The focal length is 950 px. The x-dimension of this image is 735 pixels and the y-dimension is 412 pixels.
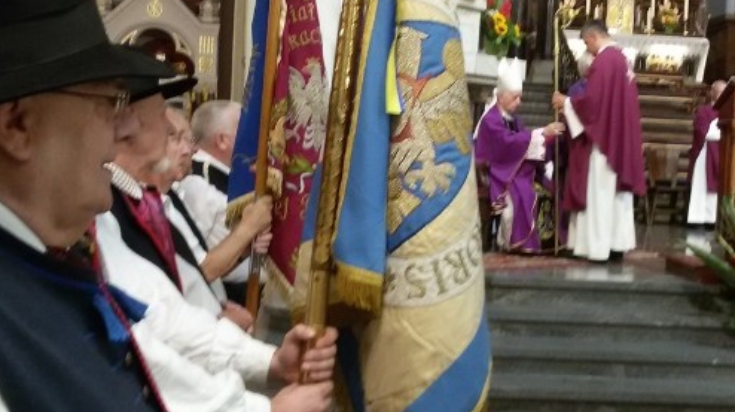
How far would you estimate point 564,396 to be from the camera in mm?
4840

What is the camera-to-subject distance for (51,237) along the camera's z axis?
1.20 m

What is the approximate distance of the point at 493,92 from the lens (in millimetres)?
7810

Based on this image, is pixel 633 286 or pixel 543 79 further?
pixel 543 79

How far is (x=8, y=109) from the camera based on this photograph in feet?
3.68

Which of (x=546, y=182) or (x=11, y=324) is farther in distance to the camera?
(x=546, y=182)

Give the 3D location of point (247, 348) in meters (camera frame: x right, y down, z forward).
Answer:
(-0.26, 0.31, 2.11)

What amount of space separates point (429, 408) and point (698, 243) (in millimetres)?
7122

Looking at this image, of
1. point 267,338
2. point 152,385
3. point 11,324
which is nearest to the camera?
point 11,324

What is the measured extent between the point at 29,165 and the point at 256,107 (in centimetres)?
161

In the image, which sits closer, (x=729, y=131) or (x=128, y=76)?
(x=128, y=76)

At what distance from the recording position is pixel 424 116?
214cm

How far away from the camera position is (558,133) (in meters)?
7.09

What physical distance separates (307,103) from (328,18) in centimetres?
222

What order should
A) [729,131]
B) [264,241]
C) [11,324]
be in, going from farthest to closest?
[729,131]
[264,241]
[11,324]

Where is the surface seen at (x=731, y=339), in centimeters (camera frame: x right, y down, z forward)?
(206, 76, 531)

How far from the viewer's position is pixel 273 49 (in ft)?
7.86

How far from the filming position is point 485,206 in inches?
298

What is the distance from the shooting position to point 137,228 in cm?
226

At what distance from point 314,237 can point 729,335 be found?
3932mm

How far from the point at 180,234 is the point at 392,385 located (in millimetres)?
852

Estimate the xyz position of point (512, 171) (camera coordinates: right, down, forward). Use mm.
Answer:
(1114, -263, 7250)

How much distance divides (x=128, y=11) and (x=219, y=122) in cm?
1472
